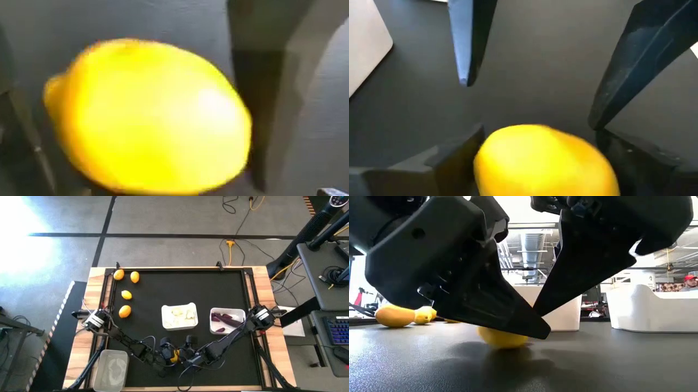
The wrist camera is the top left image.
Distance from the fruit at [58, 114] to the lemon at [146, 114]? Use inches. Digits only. 1.1
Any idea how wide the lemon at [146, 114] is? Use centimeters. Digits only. 6.6
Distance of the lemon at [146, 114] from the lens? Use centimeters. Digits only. 11.1
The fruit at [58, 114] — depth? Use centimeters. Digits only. 11.6
